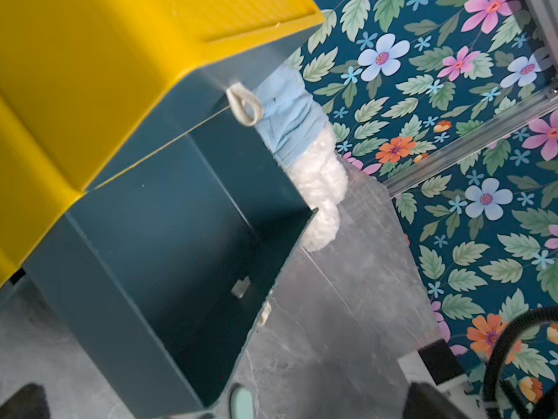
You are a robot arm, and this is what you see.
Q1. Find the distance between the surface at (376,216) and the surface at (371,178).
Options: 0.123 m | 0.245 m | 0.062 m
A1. 0.123 m

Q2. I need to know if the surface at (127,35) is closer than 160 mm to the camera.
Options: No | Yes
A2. Yes

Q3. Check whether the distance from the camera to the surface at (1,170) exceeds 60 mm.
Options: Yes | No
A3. Yes

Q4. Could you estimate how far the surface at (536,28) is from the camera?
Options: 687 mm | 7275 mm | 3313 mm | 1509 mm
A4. 687 mm

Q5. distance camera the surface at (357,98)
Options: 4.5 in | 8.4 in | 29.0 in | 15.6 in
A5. 29.0 in

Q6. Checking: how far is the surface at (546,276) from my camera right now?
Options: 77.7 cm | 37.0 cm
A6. 77.7 cm

